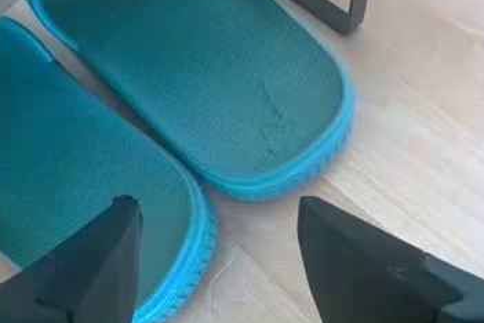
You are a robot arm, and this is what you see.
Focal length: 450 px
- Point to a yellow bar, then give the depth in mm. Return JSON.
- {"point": null, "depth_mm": null}
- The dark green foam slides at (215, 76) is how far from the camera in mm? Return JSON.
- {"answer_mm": 210}
